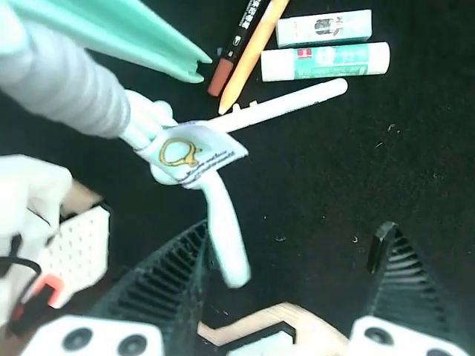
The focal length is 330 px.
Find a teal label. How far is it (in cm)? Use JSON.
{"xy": [326, 61], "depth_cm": 23.1}
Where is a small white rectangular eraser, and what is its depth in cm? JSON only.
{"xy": [323, 27], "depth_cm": 23.1}
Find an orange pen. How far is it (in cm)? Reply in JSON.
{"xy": [256, 52], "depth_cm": 23.9}
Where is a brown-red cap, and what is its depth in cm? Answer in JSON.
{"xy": [220, 77], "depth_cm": 24.1}
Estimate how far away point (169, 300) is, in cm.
9.1
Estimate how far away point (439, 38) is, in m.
0.233
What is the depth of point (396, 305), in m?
0.084
